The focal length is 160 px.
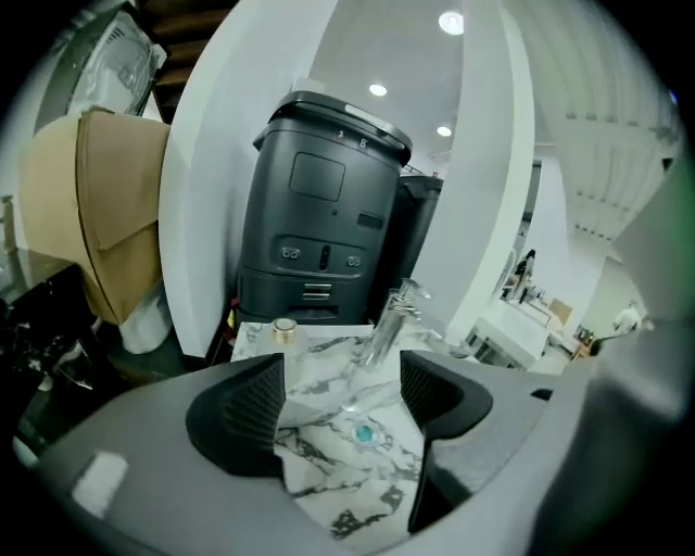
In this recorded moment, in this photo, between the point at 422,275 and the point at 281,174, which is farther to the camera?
the point at 422,275

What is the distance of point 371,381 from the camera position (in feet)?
0.823

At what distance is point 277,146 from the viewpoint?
39.1cm

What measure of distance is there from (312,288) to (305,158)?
0.432 metres

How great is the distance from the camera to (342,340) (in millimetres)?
285

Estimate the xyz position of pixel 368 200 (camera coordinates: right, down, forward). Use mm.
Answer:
(76, -267, 542)

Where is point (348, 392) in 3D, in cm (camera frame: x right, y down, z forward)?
(0.2, 18.1, 22.2)

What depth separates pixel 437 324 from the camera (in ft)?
1.633

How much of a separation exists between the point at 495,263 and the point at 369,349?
49.0cm

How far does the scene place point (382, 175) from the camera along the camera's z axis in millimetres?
528

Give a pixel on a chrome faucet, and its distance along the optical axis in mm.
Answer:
[390, 318], 235 mm

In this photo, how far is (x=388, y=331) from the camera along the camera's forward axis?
24.3cm

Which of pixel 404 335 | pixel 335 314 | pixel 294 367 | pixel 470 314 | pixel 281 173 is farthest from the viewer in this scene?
pixel 335 314

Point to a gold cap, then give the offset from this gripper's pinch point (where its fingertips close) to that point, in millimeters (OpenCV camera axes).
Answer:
(286, 330), offset (-81, 12, 74)

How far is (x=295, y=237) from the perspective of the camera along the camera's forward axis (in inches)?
19.84

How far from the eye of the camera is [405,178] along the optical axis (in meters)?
0.835

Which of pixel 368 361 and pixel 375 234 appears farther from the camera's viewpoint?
pixel 375 234

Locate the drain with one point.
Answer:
[364, 434]

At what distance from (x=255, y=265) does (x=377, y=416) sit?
1.749ft

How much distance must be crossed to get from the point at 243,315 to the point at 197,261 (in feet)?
0.890
